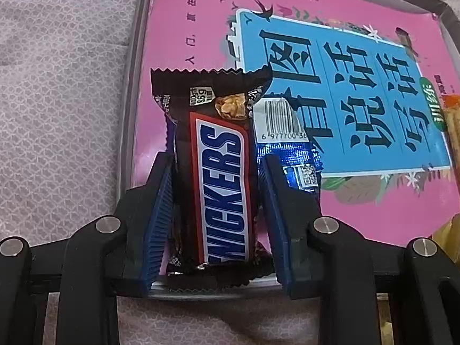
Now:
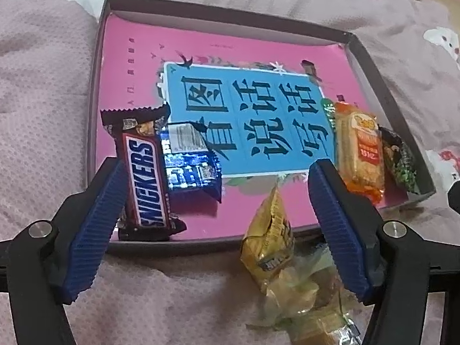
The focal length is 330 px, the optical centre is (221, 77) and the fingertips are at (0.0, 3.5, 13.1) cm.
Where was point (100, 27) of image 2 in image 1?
out of view
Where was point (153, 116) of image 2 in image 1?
[244, 86]
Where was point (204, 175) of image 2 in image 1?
[305, 181]
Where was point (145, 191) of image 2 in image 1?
[222, 215]
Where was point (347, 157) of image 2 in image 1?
out of view
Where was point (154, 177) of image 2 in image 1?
[239, 190]
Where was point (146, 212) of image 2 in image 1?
[220, 246]
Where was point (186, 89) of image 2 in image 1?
[266, 47]
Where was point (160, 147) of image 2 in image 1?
[252, 140]
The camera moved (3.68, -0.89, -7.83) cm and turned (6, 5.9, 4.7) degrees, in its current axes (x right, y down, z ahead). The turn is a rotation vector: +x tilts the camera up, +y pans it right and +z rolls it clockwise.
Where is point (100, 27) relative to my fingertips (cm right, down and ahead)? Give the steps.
Match in image 1: out of view, so can't triangulate
Depth ≈ 26.4 cm
Right of the camera ≈ -10.3 cm
Down from the camera ≈ -4.2 cm
Offset = (right, down, depth) − fingertips = (-10.3, -4.2, 26.4) − (0.0, 3.5, 13.1) = (-10.3, -7.7, 13.3) cm
Would closing now pinch that exact spot? no
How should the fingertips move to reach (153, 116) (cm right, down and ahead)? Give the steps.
Match in image 1: (244, 86)
Lens distortion: small
Without the rotation = (244, 86) rotated by (-6, -5.9, -4.7) degrees = (212, 120)
Disparity in x = 212 − 153 = 59 px
Pixels from centre = 212 − 221 = -9 px
Depth = (focal length × move right − pixels from centre × move ahead) ÷ disparity = (330 × 3.68 − (-9) × (-7.83)) ÷ 59 = (1214.4 − 70.47) ÷ 59 = 1143.93 ÷ 59 = 19.4 cm
Right of the camera = (x − centre x) × depth ÷ focal length = (153 − 221) × 19.4 ÷ 330 = -4.0 cm
Down from the camera = (y − centre y) × depth ÷ focal length = (116 − 77) × 19.4 ÷ 330 = 2.3 cm
Offset = (right, down, depth) − fingertips = (-4.0, 2.3, 19.4) − (0.0, 3.5, 13.1) = (-4.0, -1.2, 6.3) cm
Would closing now pinch that exact spot? no
